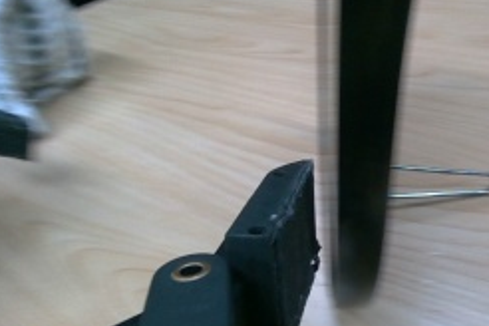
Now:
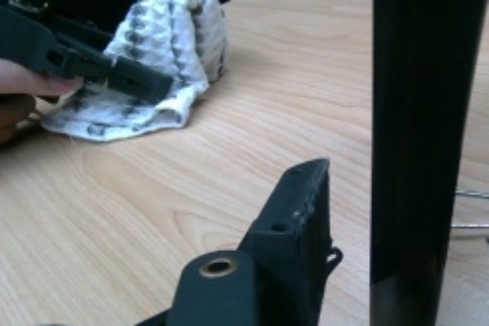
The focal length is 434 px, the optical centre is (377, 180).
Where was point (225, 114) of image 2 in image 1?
[89, 119]
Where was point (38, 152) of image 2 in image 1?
out of view
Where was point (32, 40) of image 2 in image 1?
out of view
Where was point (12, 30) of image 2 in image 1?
out of view
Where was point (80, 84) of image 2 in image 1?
out of view
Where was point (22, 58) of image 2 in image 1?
out of view
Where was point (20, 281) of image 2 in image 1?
out of view
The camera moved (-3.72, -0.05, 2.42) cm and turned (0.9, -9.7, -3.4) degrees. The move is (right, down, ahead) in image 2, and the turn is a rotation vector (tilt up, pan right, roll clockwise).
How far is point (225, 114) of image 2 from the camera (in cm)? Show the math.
Same point in image 1: (89, 119)
Lens distortion: small
Corrected for the turn = (89, 119) rotated by (-0.9, 9.7, 3.4) degrees = (189, 118)
Parallax in x = 189 − 225 = -36 px
Pixels from centre = 189 − 377 = -188 px
Depth = (focal length × move right − pixels from centre × move ahead) / parallax = (434 × (-3.72) − (-188) × 2.42) / (-36) = (-1614.48 − (-454.96)) / (-36) = -1159.52 / (-36) = 32.2 cm
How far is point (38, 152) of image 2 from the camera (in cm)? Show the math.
Same point in image 1: out of view, so can't triangulate
Depth by eye ≈ 31.7 cm
